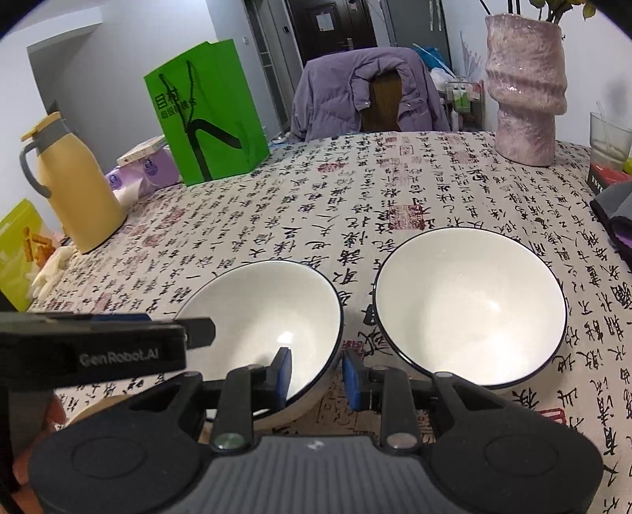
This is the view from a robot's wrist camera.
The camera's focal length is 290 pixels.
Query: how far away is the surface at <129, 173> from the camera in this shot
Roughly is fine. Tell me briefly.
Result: 595 millimetres from the camera.
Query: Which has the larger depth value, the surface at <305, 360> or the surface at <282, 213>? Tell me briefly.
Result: The surface at <282, 213> is more distant.
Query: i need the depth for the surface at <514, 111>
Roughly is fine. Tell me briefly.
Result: Looks like 309 millimetres.
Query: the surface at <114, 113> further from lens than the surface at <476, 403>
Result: yes
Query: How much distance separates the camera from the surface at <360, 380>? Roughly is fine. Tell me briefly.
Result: 102 millimetres or so.
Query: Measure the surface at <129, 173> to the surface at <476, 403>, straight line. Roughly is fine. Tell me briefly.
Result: Best guess: 803 millimetres.
